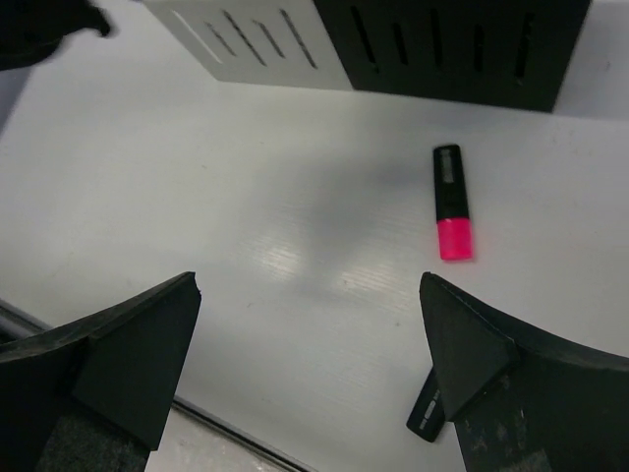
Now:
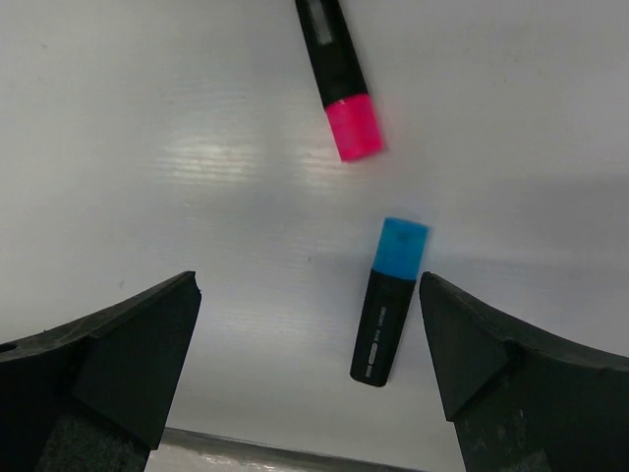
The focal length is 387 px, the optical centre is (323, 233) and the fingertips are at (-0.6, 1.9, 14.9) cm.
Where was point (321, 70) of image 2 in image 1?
[441, 197]
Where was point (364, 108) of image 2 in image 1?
[464, 227]
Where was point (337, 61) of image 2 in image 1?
[453, 194]
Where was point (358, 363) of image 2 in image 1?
[416, 414]
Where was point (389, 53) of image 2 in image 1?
[490, 199]
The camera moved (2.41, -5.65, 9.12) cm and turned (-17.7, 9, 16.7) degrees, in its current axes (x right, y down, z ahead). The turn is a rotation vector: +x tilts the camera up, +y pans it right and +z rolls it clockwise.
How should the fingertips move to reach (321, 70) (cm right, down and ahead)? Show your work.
Match in image 1: (441, 197)
Lens distortion: small
With the camera's turn undone = (441, 197) rotated by (17.7, -9, -16.7) degrees = (351, 47)
Parallax in x = 351 - 321 = 30 px
Pixels from centre = 351 - 323 = 28 px
Depth = (focal length × move right - pixels from centre × move ahead) / parallax = (387 × 2.41 - 28 × 9.12) / 30 = (932.67 - 255.36) / 30 = 677.31 / 30 = 22.6 cm
Right of the camera = (x - centre x) × depth / focal length = (321 - 323) × 22.6 / 387 = -0.1 cm
Down from the camera = (y - centre y) × depth / focal length = (70 - 233) × 22.6 / 387 = -9.5 cm
From the fingertips = (right, down, depth) - fingertips = (-0.1, -9.5, 22.6) - (-0.6, 1.9, 14.9) = (0.5, -11.4, 7.7) cm
Between the fingers? no
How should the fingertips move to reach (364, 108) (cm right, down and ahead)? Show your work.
Match in image 1: (464, 227)
Lens distortion: small
With the camera's turn undone = (464, 227) rotated by (17.7, -9, -16.7) degrees = (380, 74)
Parallax in y = 74 - 108 = -34 px
Pixels from centre = 74 - 233 = -159 px
Depth = (focal length × move down - pixels from centre × move ahead) / parallax = (387 × (-5.65) - (-159) × 9.12) / (-34) = (-2186.55 - (-1450.08)) / (-34) = -736.47 / (-34) = 21.7 cm
Right of the camera = (x - centre x) × depth / focal length = (364 - 323) × 21.7 / 387 = 2.3 cm
Down from the camera = (y - centre y) × depth / focal length = (108 - 233) × 21.7 / 387 = -7.0 cm
From the fingertips = (right, down, depth) - fingertips = (2.3, -7.0, 21.7) - (-0.6, 1.9, 14.9) = (2.9, -8.9, 6.8) cm
Between the fingers? no
